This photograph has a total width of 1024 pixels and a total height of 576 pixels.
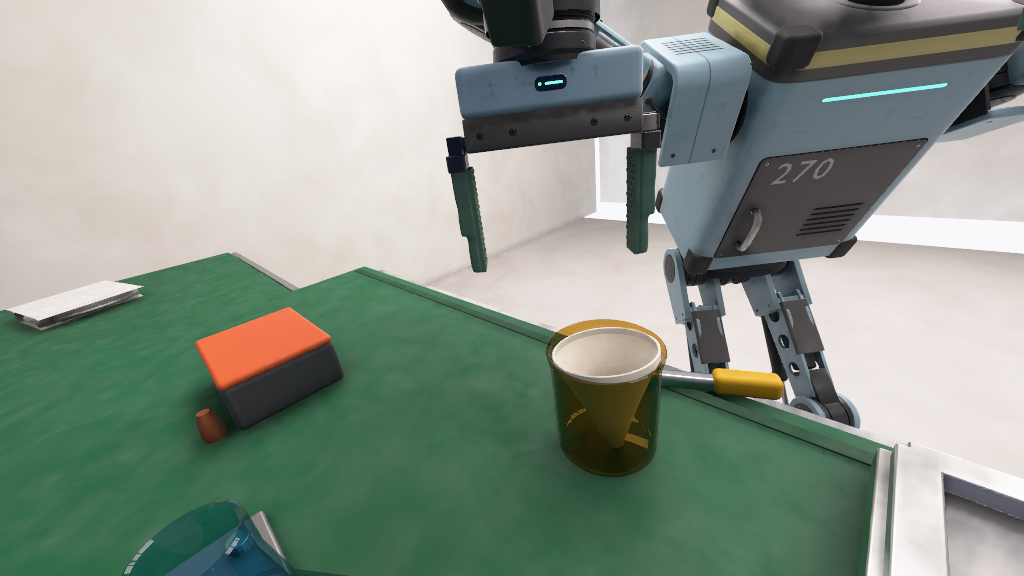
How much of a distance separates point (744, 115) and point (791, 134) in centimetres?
7.6

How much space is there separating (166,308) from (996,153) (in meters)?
5.109

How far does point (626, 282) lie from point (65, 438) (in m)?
2.651

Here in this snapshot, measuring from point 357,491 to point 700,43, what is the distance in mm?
720

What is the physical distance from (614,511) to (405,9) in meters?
3.203

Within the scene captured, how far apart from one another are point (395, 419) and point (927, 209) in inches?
185.01

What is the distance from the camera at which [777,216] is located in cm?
69.6

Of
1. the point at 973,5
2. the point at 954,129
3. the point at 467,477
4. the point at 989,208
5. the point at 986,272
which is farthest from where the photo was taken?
the point at 989,208

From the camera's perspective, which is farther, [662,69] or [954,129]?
[954,129]

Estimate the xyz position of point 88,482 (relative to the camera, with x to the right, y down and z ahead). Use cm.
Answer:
(-42.1, 19.3, 37.1)

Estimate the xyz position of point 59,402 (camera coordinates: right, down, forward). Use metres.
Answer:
(-0.623, 0.158, 0.513)

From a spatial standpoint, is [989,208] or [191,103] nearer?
[191,103]

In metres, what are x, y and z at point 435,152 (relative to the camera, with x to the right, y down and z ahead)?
(-0.606, -1.074, 2.957)

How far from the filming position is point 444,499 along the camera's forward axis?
30.7 centimetres

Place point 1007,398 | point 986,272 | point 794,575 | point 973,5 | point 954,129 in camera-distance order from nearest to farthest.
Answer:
point 794,575 < point 973,5 < point 954,129 < point 1007,398 < point 986,272

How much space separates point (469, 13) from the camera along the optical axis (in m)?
0.290

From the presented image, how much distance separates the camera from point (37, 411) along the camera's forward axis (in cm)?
49.9

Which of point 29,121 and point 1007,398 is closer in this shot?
point 1007,398

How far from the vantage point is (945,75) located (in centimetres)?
51.2

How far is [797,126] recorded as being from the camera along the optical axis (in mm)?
556

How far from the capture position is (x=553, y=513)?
0.937ft

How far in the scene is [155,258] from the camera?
75.23 inches

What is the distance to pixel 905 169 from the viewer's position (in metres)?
0.637
